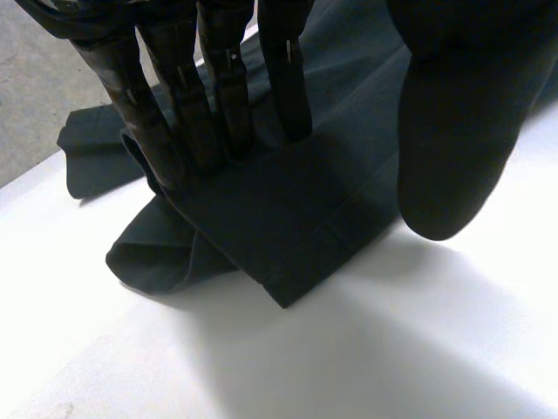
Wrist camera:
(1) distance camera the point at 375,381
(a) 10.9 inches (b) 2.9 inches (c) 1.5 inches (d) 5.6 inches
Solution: (d)
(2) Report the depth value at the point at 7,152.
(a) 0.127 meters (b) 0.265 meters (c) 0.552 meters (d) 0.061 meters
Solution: (c)
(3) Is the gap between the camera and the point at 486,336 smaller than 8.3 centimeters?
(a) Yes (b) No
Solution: (b)
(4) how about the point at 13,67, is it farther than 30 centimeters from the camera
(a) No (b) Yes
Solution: (b)
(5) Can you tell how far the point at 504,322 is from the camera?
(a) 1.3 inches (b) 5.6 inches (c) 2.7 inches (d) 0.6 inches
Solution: (b)
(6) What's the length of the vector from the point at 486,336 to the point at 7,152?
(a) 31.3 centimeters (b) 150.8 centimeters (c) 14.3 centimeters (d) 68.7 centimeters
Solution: (d)
